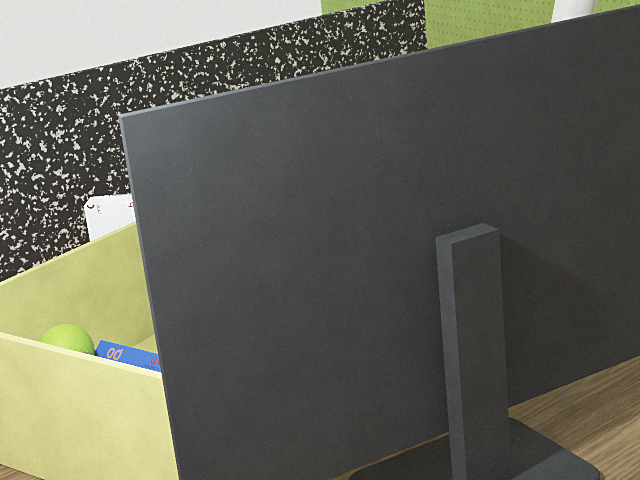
(1) depth of the spot at (551, 199)
Solution: About 109.5 centimeters.
(2) the depth at the spot at (374, 474)?
Solution: About 116.2 centimeters.
(3) What is the depth value of the spot at (355, 257)?
Solution: About 99.6 centimeters.
(4) camera to the spot at (87, 100) distance pls
Solution: About 195.1 centimeters.
(5) The spot at (234, 250) and the spot at (551, 199): distance?
Solution: About 34.5 centimeters.
(6) Measure the spot at (374, 474) to the spot at (355, 257), straight line.
Solution: About 28.4 centimeters.
(7) From where the camera stands, is the spot at (234, 250) or the spot at (167, 466) closer?
Solution: The spot at (234, 250).
